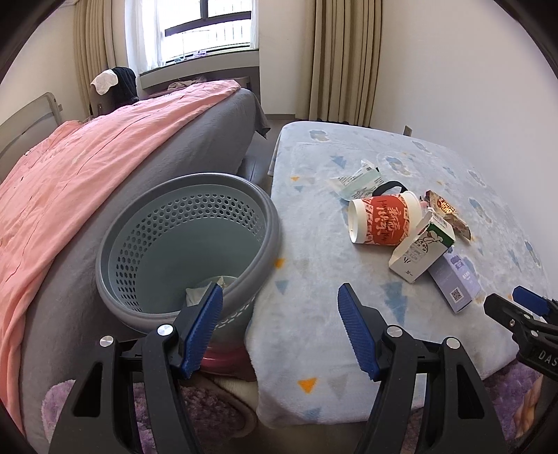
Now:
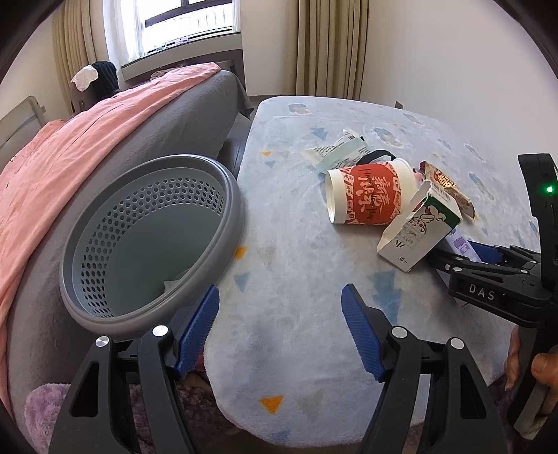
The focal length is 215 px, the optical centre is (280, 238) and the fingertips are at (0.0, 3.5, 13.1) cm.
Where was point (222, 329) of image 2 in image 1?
[266, 324]
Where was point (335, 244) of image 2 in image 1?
[355, 260]
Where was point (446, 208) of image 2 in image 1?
[443, 232]
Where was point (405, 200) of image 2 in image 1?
[412, 226]
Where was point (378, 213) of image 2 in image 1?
[390, 236]
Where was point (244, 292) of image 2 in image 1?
[285, 295]
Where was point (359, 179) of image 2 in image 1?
[377, 208]
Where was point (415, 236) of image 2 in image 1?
[419, 254]
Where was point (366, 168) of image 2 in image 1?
[383, 200]
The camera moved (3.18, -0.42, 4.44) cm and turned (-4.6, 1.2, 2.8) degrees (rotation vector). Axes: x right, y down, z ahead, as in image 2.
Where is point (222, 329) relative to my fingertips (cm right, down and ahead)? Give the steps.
Match in image 1: (266, 324)
Lens distortion: too large to triangulate
Depth ≈ 15.2 cm
Right of the camera ≈ -4.5 cm
Down from the camera ≈ 7.1 cm
From the fingertips = (right, down, depth) - fingertips = (-4.5, 7.1, 15.2) - (0.0, 3.5, 13.1) = (-4.5, 3.6, 2.1) cm
Is that point where the fingertips would close? no
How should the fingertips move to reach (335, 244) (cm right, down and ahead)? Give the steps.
Match in image 1: (355, 260)
Lens distortion: too large to triangulate
Depth ≈ 20.1 cm
Right of the camera ≈ 5.3 cm
Down from the camera ≈ 0.6 cm
From the fingertips = (right, down, depth) - fingertips = (5.3, 0.6, 20.1) - (0.0, 3.5, 13.1) = (5.3, -2.9, 7.0) cm
Is that point where the fingertips would close? no
